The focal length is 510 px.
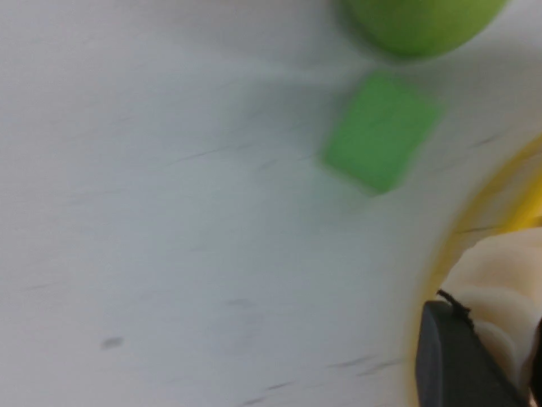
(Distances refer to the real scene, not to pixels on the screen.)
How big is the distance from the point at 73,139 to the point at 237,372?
0.124 meters

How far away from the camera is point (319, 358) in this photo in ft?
0.728

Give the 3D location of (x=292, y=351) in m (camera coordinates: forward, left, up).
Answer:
(0.222, -0.009, -0.065)

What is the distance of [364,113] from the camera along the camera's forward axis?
190mm

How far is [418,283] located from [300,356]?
61mm

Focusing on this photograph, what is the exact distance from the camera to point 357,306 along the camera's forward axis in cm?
22.3

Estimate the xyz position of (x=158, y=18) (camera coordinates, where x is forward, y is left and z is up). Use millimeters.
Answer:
(228, 49, 81)

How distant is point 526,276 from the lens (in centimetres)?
11.2

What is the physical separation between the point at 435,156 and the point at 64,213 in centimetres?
16.4

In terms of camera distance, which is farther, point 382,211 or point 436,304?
point 382,211

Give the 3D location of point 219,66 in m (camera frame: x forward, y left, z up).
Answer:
(0.226, 0.022, 0.060)

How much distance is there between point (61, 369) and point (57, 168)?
0.086 m

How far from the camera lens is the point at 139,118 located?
228 mm

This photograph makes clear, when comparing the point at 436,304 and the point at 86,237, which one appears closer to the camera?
the point at 436,304

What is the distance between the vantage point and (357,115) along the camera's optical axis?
19.1 cm

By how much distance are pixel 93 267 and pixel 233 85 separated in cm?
10.0

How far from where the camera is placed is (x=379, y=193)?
22.3cm

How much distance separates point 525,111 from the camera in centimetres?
22.0

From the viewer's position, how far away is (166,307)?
0.734ft

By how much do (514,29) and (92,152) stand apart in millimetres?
191
